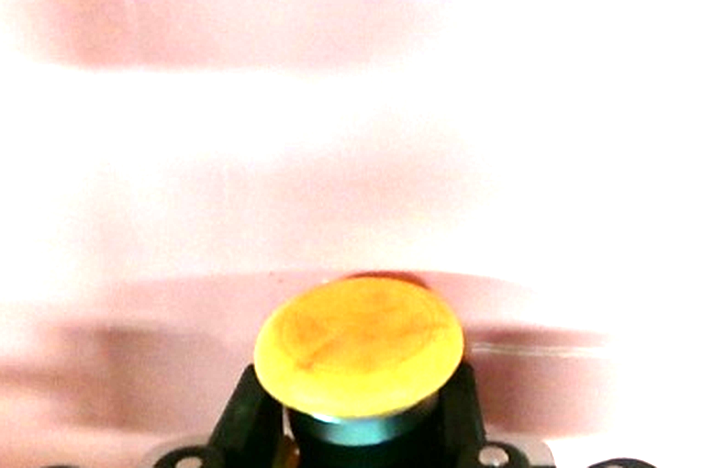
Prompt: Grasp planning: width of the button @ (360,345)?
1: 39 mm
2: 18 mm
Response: 1

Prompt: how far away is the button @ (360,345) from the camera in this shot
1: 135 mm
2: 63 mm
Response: 1

